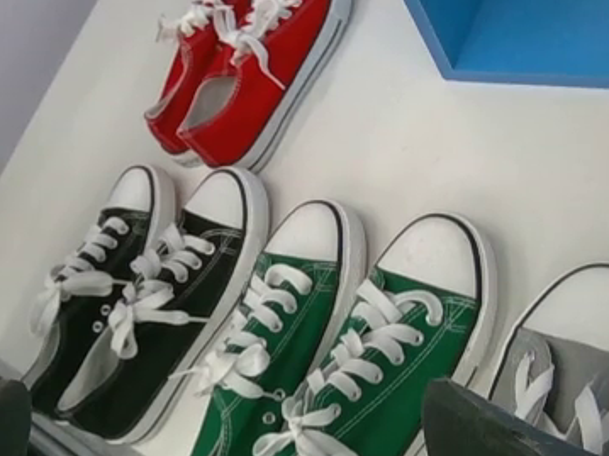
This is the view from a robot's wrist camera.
A robot computes the horizontal offset from the grey sneaker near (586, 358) to the black shoe near (190, 285) in image pixels, with x increasing rightward. Is that offset positive or negative? Answer: Negative
Which is nearer to bumping into the bottom border of the picture: the grey sneaker or the black shoe near (190, 285)? Answer: The grey sneaker
Does reaching the black shoe near (190, 285) with the camera take a longer move than reaching the grey sneaker? Answer: Yes
If the grey sneaker were turned to face away from the green shoe near (419, 324), which way would it face in the image, right or left? Answer: Right
Would shoving the green shoe near (419, 324) leftward bring it closer to the middle of the picture? Answer: Yes
